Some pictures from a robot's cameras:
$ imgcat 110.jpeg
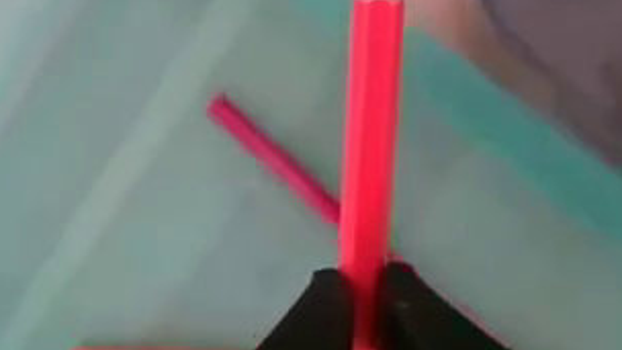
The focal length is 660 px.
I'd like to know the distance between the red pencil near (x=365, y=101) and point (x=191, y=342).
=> 152 millimeters
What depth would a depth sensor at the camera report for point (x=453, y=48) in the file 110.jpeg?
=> 204 millimeters
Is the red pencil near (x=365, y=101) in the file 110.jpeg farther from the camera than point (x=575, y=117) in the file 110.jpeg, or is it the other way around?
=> point (x=575, y=117) in the file 110.jpeg
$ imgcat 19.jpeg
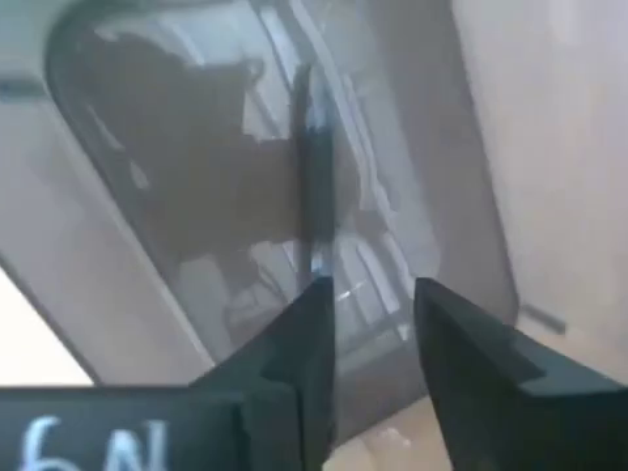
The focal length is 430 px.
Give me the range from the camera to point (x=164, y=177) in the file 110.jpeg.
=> 215 millimeters
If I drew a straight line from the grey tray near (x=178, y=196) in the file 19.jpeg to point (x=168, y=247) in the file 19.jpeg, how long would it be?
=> 17 millimeters
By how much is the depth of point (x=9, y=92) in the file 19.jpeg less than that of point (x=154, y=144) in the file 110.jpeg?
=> 102 millimeters
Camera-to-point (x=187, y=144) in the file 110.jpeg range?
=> 213 millimeters
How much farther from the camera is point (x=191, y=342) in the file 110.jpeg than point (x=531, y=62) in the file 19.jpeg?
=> 73 millimeters
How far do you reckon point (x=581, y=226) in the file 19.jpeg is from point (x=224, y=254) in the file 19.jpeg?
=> 151 millimeters
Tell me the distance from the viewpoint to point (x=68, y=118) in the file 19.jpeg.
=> 116 millimeters
